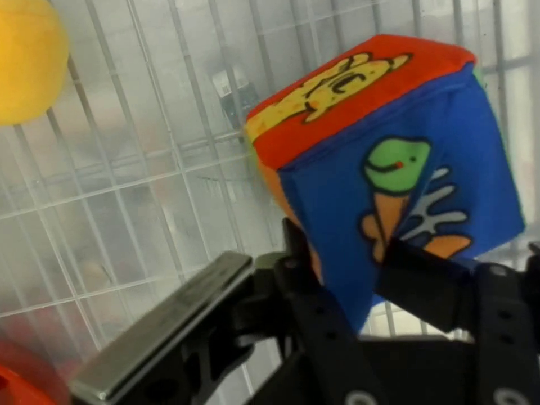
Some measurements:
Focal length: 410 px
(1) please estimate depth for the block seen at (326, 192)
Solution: Approx. 0.118 metres
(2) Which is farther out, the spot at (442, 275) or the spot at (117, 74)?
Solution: The spot at (117, 74)
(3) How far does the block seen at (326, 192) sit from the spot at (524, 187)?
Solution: Approx. 0.180 metres
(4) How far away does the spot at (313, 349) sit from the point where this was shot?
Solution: Approx. 0.086 metres
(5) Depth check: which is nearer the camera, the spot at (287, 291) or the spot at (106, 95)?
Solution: The spot at (287, 291)
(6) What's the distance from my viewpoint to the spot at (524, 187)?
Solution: Approx. 0.241 metres
